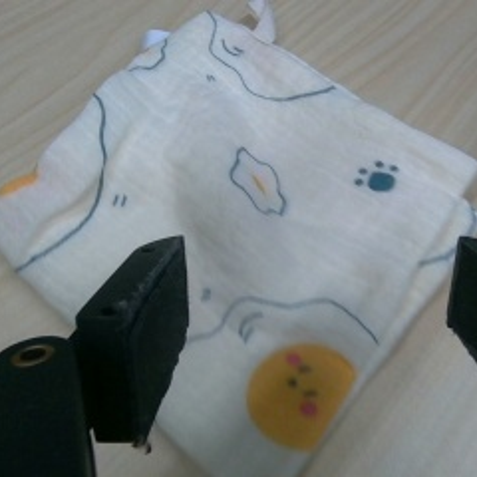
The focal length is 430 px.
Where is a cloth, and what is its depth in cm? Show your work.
Position in the image: (259, 229)
Opposite edges: (77, 116), (389, 353)
Size in pixels = sqrt((389 - 77)^2 + (353 - 116)^2) = 392 px
True size: about 14.8 cm
Depth = focal length * true size / size in pixels = 430 * 14.8 / 392 = 16.2 cm
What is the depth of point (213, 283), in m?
0.152
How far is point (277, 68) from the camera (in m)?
0.194
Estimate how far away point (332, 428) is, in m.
0.142
